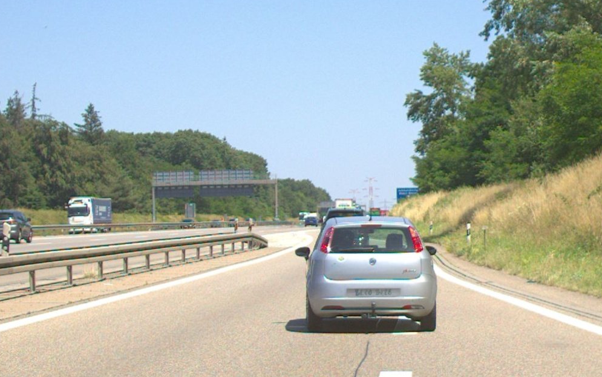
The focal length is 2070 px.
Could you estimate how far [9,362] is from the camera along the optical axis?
21.0 m

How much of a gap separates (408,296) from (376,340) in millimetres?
661

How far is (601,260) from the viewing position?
4744cm

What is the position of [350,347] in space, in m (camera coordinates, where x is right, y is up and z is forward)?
(0.57, -1.81, 23.73)

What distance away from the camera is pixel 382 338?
25507mm

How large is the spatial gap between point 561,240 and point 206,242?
10.7 meters

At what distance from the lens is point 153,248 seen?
50.3 m

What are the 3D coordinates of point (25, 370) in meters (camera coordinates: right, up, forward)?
(-2.67, -1.74, 20.03)

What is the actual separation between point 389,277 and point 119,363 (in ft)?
16.6

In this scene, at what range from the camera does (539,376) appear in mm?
19603

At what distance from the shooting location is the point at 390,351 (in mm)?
23092

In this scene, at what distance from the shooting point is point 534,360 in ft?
70.6

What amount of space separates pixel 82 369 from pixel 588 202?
41.1m

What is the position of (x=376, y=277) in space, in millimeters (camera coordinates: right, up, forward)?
(908, -1063, 24995)

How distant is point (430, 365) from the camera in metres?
20.9

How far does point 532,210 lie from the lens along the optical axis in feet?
255

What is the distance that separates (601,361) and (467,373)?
92.9 inches
